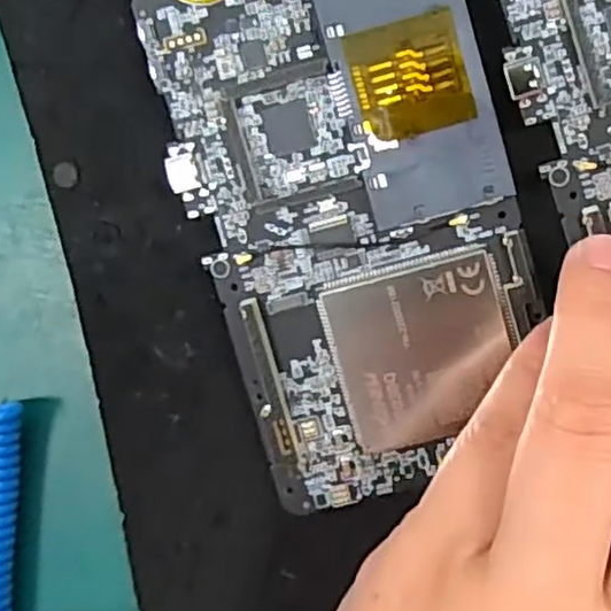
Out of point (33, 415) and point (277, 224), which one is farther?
point (33, 415)

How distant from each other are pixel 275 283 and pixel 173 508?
66 millimetres

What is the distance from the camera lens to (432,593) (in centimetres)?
13.4

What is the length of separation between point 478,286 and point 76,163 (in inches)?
4.07

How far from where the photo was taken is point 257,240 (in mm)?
176

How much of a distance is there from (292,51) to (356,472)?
0.329 feet

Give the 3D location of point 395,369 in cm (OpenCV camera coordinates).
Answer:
(2.1, 1.5, 17.4)

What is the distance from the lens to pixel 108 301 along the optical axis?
0.197m

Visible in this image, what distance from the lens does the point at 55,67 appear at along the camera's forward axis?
0.605ft

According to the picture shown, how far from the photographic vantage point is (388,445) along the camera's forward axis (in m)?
0.178

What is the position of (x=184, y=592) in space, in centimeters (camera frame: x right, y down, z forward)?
(-2.9, 7.1, 20.2)

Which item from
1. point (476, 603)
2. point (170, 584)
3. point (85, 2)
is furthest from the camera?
point (170, 584)

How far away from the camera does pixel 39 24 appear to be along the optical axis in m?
0.183

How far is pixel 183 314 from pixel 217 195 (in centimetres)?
3.4

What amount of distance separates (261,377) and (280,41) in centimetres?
7.8

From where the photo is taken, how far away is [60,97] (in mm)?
187

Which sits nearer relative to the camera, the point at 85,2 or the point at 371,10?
the point at 371,10

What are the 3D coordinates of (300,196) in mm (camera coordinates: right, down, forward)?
(-1, -25, 172)

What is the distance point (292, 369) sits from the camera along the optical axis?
0.593 feet

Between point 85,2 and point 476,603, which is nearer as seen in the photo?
point 476,603

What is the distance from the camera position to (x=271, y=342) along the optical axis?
0.180 m

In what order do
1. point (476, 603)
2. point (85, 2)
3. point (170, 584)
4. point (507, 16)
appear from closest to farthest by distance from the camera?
point (476, 603) → point (507, 16) → point (85, 2) → point (170, 584)

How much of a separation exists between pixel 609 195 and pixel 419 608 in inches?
3.71
